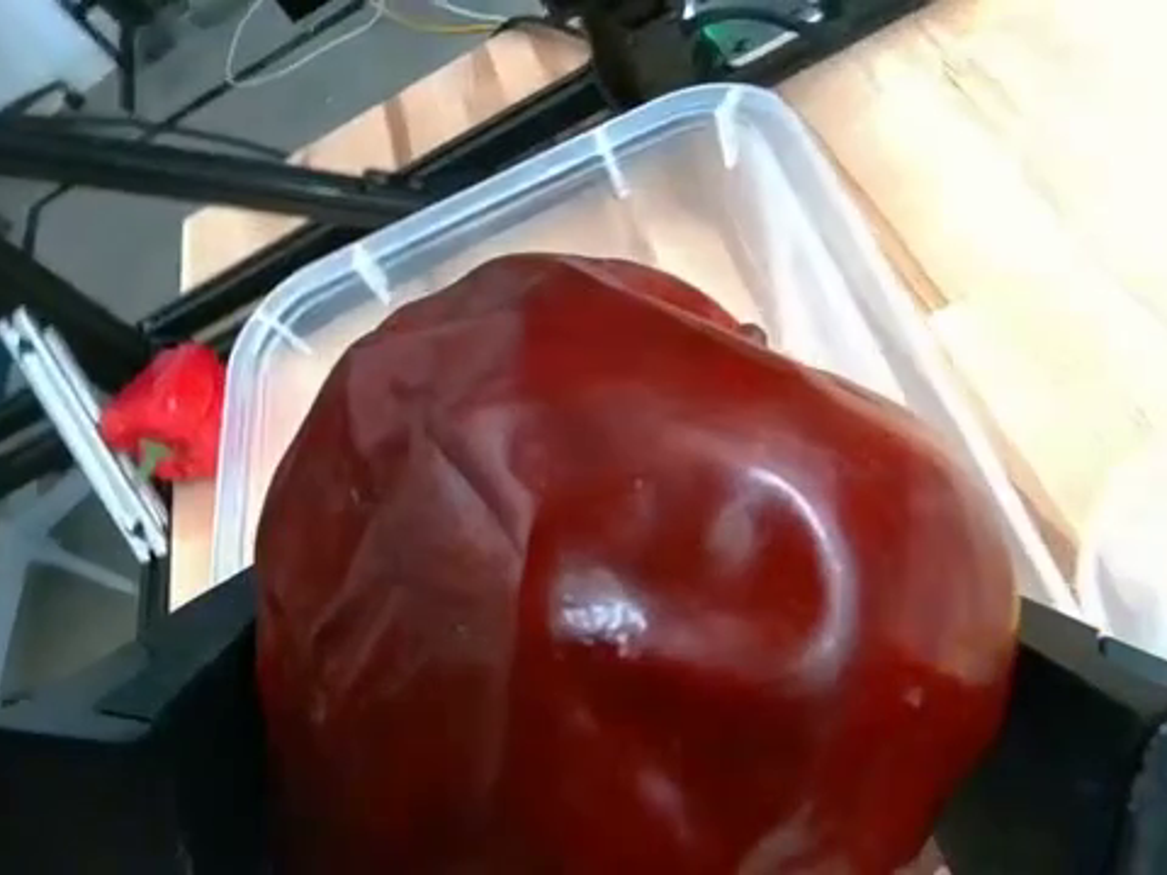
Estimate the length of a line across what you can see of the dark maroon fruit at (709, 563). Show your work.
Physical size ≈ 7.2 cm
Edges: (254, 563), (1010, 563)
Apparent size = 1010 − 254 = 756 px
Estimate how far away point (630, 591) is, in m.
0.061
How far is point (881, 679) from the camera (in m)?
0.061
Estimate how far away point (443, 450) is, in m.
0.068
